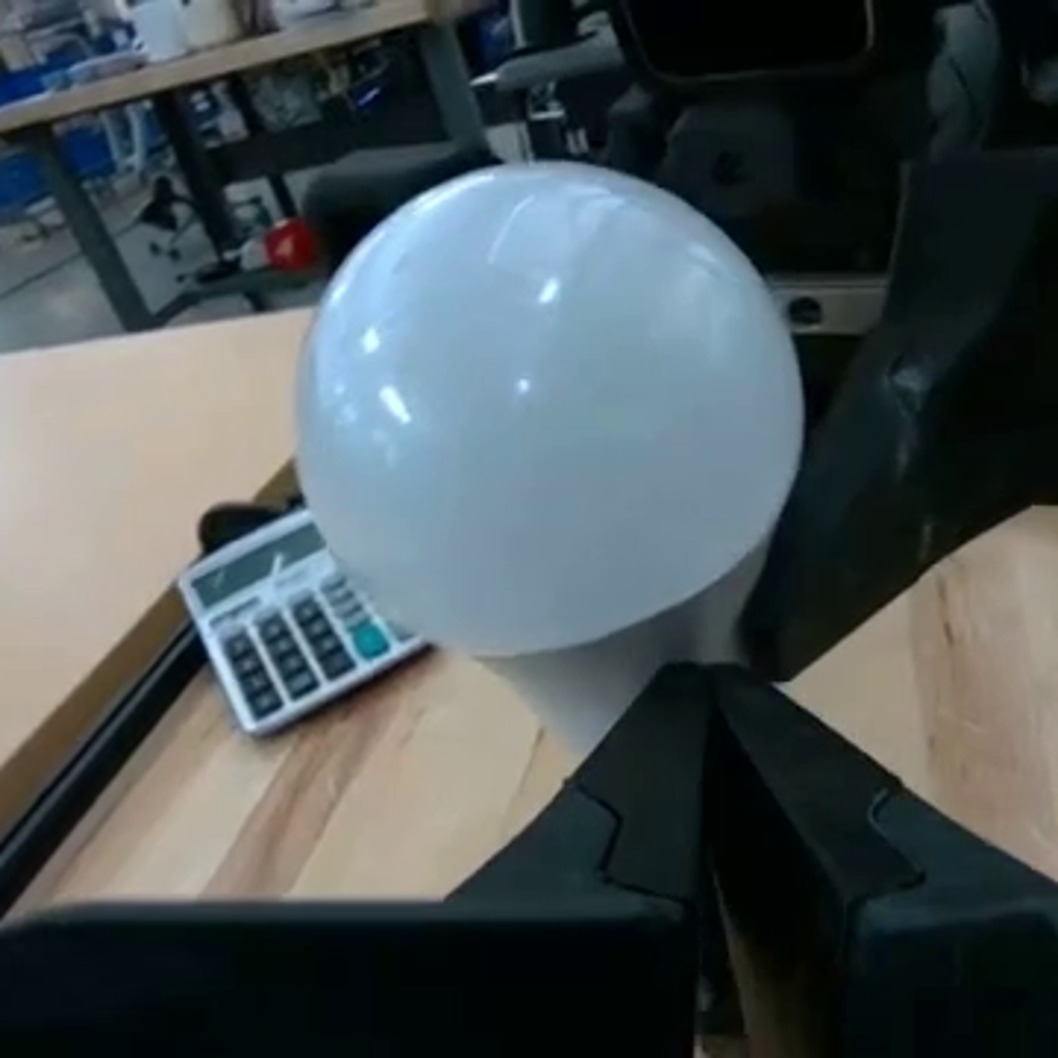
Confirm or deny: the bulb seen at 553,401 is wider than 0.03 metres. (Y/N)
Y
